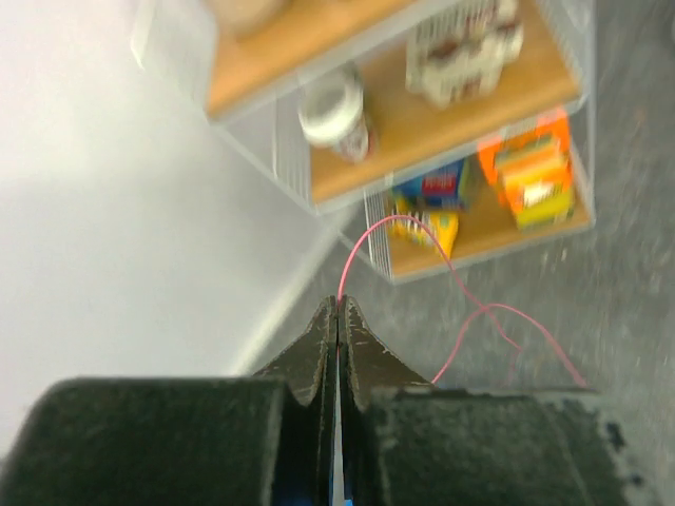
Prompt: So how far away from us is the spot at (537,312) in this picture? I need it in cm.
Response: 54.9 centimetres

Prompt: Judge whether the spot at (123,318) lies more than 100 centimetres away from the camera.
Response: No

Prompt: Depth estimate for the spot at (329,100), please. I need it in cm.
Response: 40.9 centimetres

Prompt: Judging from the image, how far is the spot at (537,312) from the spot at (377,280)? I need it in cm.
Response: 25.0 centimetres

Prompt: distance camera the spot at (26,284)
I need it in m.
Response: 0.493 metres

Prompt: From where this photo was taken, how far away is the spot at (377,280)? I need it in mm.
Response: 692 millimetres

